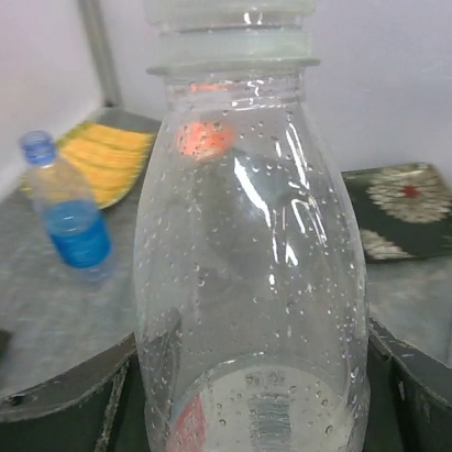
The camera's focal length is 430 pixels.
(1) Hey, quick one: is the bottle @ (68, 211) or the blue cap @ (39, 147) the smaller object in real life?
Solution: The blue cap.
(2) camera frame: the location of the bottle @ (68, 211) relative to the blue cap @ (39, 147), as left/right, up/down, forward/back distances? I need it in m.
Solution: Right 0.004 m / down 0.058 m / forward 0.056 m.
